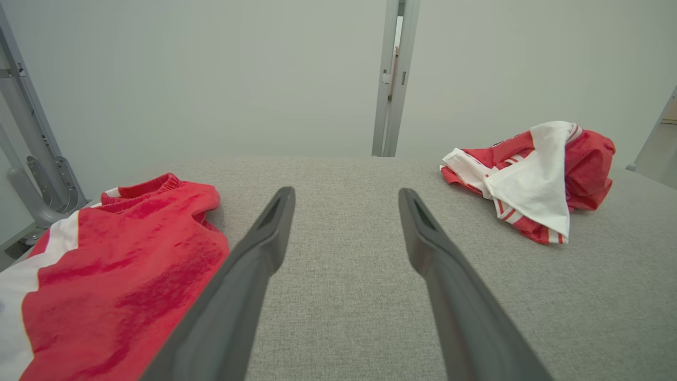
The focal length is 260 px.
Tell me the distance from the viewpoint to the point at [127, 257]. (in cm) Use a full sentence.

In camera coordinates, the point at [127, 257] has a depth of 21.7 cm.

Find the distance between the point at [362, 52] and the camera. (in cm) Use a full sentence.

In this image, the depth of the point at [362, 52] is roughly 70.0 cm.

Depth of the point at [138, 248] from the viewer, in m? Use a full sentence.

The estimated depth of the point at [138, 248] from the camera is 0.225 m.

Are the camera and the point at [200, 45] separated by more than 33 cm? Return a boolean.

True

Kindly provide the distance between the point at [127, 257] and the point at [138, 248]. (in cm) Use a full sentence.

Measured point to point, the point at [127, 257] and the point at [138, 248] are 1.1 cm apart.

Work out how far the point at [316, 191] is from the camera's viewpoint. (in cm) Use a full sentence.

The point at [316, 191] appears at a camera distance of 37.5 cm.

